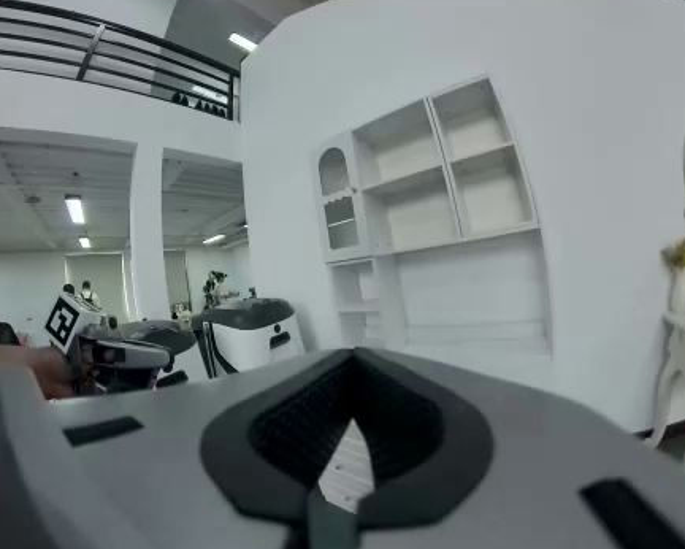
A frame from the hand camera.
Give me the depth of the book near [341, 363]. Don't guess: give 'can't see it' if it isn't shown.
can't see it
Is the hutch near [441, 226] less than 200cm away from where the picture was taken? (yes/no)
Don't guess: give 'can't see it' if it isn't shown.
yes
